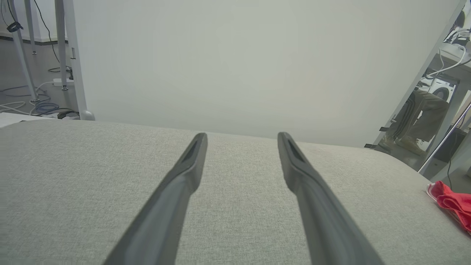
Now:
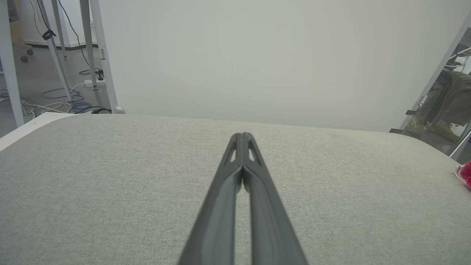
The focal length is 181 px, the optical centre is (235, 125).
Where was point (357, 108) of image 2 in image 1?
[335, 123]
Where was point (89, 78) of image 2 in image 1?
[59, 76]
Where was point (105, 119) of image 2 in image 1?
[68, 127]
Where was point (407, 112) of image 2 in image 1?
[380, 129]
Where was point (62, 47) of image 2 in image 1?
[32, 41]
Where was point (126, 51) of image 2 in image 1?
[99, 51]
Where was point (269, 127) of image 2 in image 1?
[250, 140]
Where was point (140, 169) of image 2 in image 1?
[103, 188]
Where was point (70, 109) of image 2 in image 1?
[33, 110]
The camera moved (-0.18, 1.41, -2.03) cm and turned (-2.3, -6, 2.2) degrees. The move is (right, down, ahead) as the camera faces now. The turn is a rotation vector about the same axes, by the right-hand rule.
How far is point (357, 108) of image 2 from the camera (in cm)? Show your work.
Match in image 1: (335, 123)
Lens distortion: small
With the camera's turn undone = (335, 123) rotated by (2.3, 6, -2.2) degrees = (361, 111)
Disparity in x = 361 - 357 = 4 px, too small to triangulate
Estimated depth ~ 70.7 cm
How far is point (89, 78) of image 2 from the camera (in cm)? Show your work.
Match in image 1: (59, 76)
Lens distortion: too large to triangulate
Estimated depth ~ 160.2 cm
